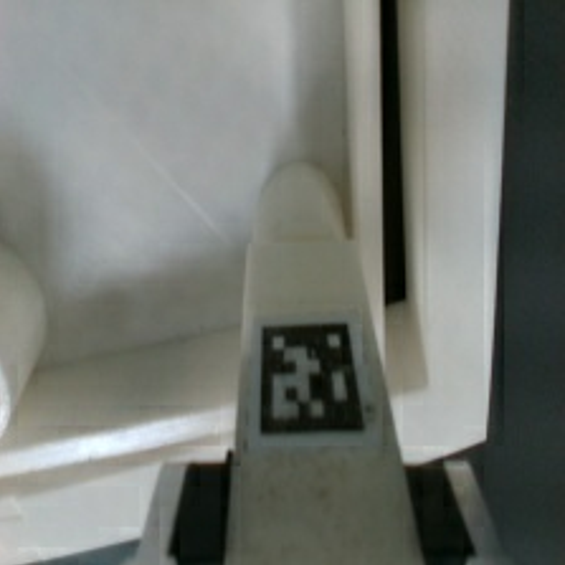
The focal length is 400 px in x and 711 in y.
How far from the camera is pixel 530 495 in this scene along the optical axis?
0.188 m

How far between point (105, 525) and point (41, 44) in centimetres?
9.8

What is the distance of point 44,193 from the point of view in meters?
0.140

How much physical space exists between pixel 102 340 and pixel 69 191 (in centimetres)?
3.6

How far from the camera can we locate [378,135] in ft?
0.393

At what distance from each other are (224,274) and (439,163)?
0.257 ft

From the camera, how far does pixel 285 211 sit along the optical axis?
0.352 feet

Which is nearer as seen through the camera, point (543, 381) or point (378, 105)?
point (378, 105)

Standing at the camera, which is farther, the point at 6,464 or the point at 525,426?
the point at 525,426

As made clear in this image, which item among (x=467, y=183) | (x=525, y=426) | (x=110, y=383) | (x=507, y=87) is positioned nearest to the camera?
(x=467, y=183)

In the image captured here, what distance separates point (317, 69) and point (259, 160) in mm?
26

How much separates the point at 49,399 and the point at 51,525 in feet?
0.089

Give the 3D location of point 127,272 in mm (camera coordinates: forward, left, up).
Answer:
(150, 57, 2)

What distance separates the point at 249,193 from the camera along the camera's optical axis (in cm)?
14.0

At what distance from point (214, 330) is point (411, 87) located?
89 millimetres

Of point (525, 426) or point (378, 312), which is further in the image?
point (525, 426)

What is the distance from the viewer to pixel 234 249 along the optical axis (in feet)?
0.481

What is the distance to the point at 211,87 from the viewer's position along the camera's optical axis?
12.9 centimetres

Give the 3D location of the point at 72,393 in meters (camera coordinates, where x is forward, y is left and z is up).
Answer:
(0.152, 0.079, -0.024)

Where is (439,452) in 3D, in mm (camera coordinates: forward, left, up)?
(140, -55, -33)

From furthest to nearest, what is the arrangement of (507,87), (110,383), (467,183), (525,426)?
(525,426)
(110,383)
(507,87)
(467,183)

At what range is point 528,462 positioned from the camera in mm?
182

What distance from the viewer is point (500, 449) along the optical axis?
179mm
